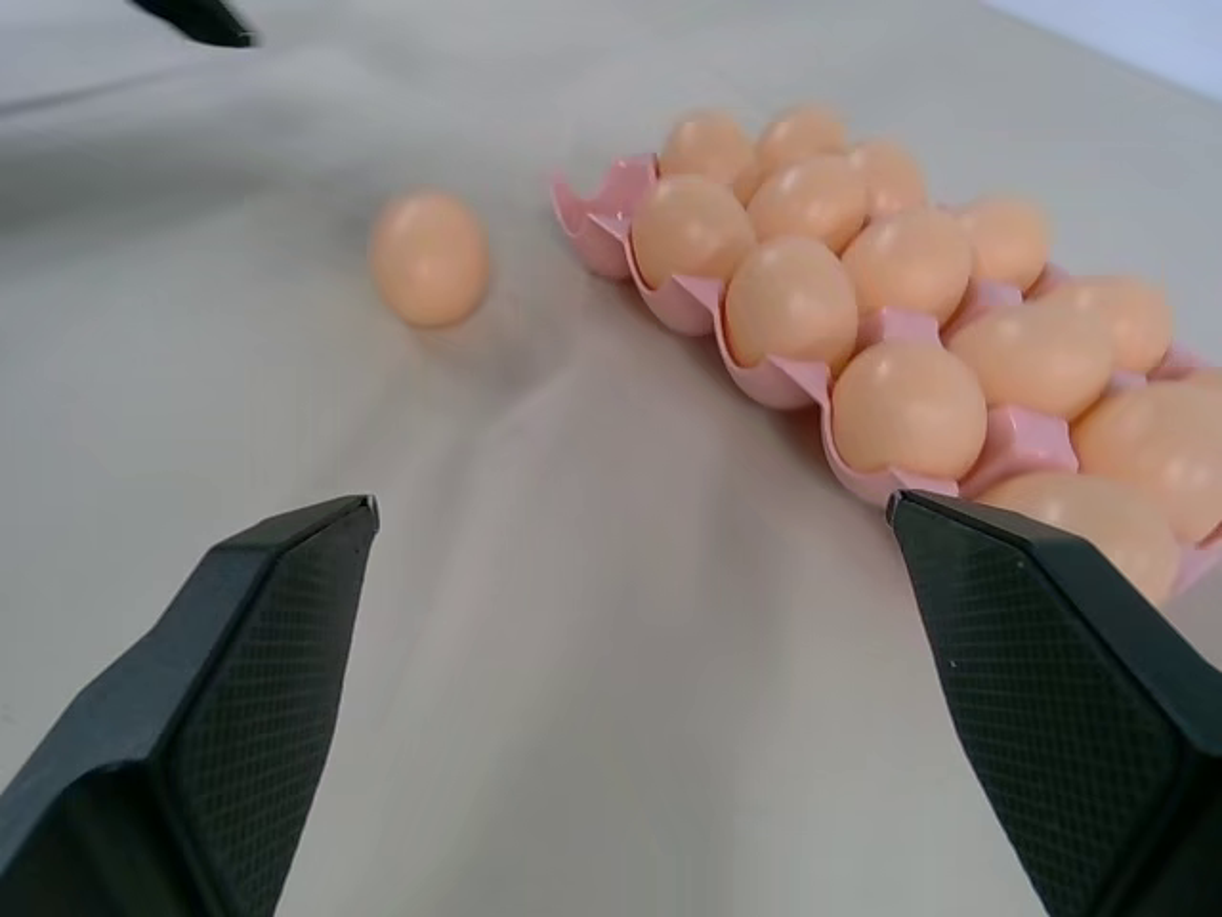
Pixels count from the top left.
### Ignore everything else; how wide is the egg @ <430, 255>? Tell me briefly.
It's about 3.6 cm across.

### distance from camera to the egg @ <430, 255>? Tell me briefly.
Approximately 23.1 cm.

